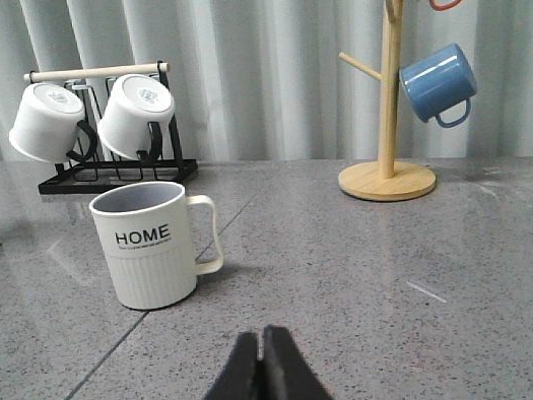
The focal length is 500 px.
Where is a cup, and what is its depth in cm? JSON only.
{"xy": [139, 217], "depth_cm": 40.8}
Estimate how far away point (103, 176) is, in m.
0.843
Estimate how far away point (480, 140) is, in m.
0.761
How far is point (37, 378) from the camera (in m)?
0.380
